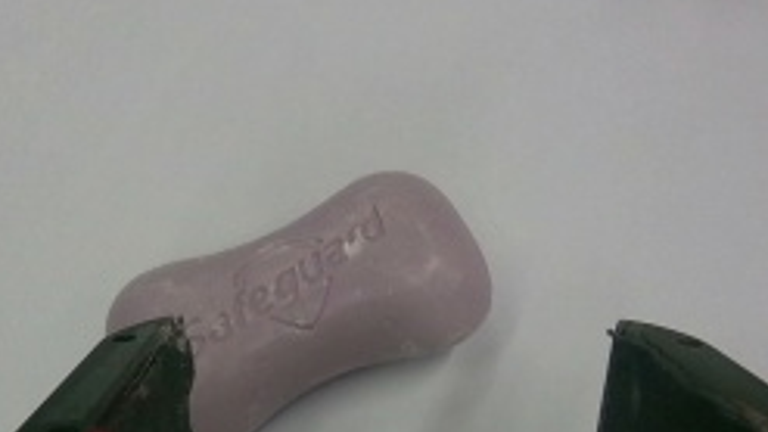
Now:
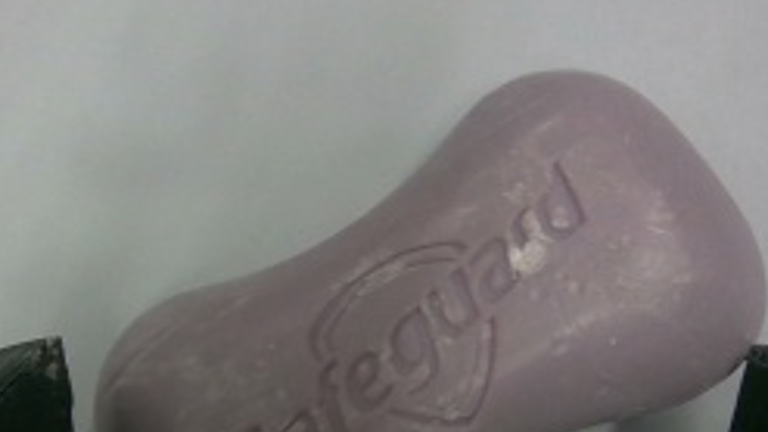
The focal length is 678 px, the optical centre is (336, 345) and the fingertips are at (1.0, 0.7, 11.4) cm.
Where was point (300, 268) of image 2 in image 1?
[235, 248]
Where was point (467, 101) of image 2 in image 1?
[340, 185]
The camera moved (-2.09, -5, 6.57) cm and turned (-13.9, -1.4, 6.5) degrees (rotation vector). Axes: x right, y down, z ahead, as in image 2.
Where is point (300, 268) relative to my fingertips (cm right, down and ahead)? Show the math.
Same point in image 1: (235, 248)
Lens distortion: small
With the camera's turn undone = (235, 248) rotated by (13.9, 1.4, -6.5) degrees = (225, 84)
Disparity in y = 84 - 268 = -184 px
Pixels from centre = 84 - 345 = -261 px
Depth = (focal length · move down - pixels from centre · move ahead) / disparity = (678 · (-5) - (-261) · 6.57) / (-184) = (-3390 - (-1714.77)) / (-184) = -1675.23 / (-184) = 9.1 cm
Right of the camera = (x - centre x) · depth / focal length = (300 - 336) · 9.1 / 678 = -0.5 cm
Down from the camera = (y - centre y) · depth / focal length = (268 - 345) · 9.1 / 678 = -1.0 cm
From the fingertips = (right, down, depth) - fingertips = (-0.5, -1.0, 9.1) - (1.0, 0.7, 11.4) = (-1.5, -1.7, -2.3) cm
Between the fingers? no
